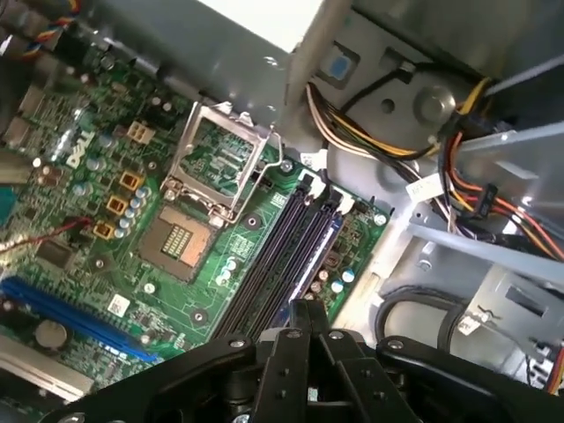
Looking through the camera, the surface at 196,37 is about 11.8 cm away.
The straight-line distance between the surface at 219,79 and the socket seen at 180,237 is 11.1 cm.
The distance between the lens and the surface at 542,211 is 21.6 cm.
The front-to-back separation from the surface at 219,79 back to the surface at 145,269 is 7.0 cm.
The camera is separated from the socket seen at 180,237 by 23.2 cm.
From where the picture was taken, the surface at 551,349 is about 20.2 cm away.
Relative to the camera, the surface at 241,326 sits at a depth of 23.4 cm.
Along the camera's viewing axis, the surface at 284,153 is 23.1 cm out.
